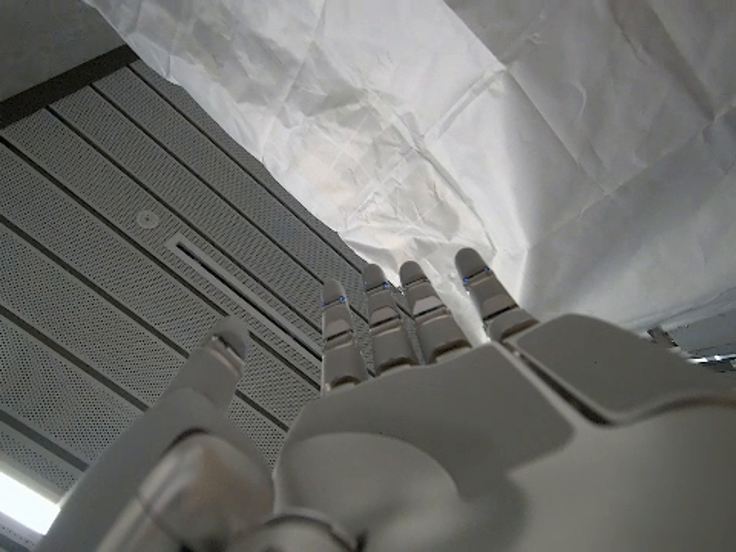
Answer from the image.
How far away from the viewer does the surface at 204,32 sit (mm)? Roughly 617 mm.
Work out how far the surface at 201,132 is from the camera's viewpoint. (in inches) Roughly 59.6 in.
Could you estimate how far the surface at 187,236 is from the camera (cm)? Roughly 129.0 cm.
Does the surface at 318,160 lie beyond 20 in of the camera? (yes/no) Yes.
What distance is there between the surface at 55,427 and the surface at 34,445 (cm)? Roughly 5.6 cm.
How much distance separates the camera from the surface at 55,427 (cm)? Roughly 86.9 cm.
